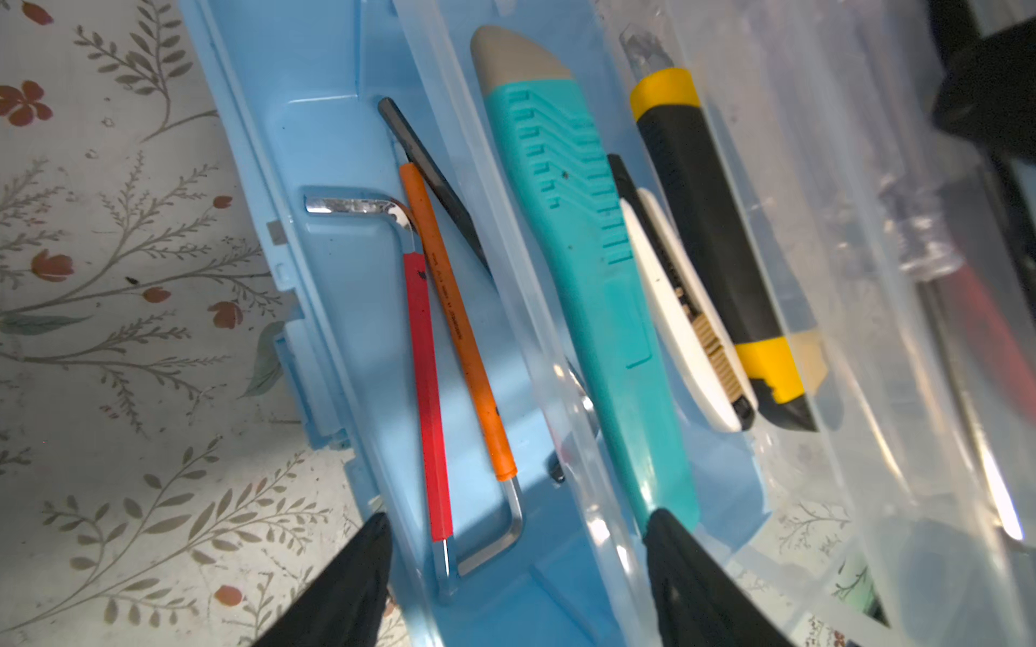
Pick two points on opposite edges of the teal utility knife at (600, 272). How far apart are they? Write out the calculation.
Real size ≈ 2.6 cm
Edge pixels: (558, 288), (634, 260)
Apparent size = √((634 − 558)² + (288 − 260)²) = 81 px
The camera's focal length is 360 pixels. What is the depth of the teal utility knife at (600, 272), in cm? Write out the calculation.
Distance from the camera = focal length × real size ÷ apparent size = 360 × 2.6 ÷ 81 = 11.6 cm
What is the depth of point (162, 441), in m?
0.144
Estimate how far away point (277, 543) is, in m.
0.154
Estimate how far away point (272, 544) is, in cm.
15.3
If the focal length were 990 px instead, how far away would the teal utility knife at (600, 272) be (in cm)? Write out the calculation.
Distance from the camera = focal length × real size ÷ apparent size = 990 × 2.6 ÷ 81 = 31.8 cm
